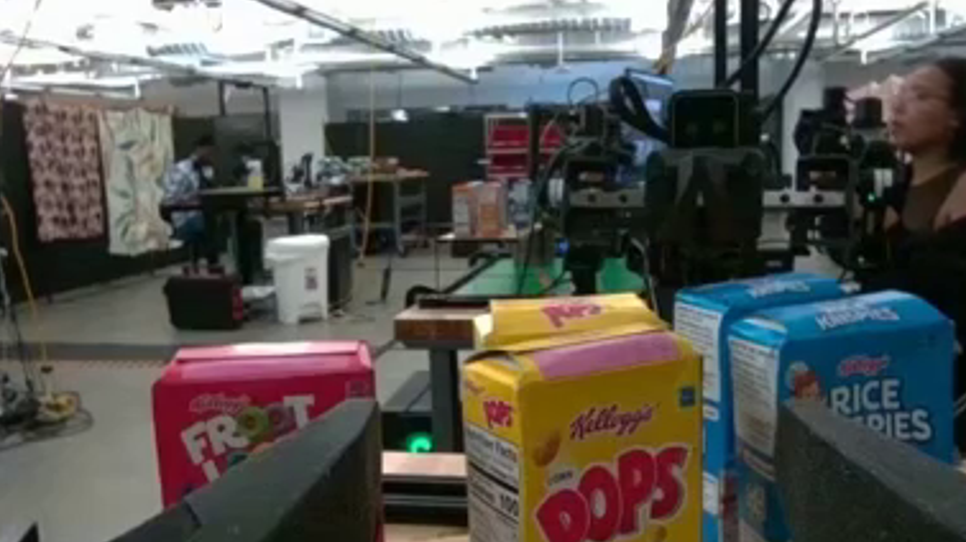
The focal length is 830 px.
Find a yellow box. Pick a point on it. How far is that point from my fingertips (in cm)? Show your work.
Where the fingertips would meet: at (591, 440), depth ~ 11.0 cm
Yellow box: at (578, 402), depth ~ 26.4 cm
Forward = object depth - fingertip depth = 26.4 - 11.0 = 15.4 cm
Right of the fingertips ~ 1.0 cm
Down from the fingertips ~ 1.5 cm
Total distance = sqrt(forward**2 + right**2 + down**2) = sqrt(15.4**2 + 1.0**2 + 1.5**2) = 15.5 cm
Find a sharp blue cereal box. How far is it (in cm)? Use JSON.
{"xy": [709, 305], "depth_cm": 37.9}
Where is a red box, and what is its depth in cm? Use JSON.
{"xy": [238, 392], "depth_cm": 28.8}
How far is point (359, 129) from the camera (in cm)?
570.7
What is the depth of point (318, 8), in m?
5.439
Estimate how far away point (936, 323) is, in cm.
31.5
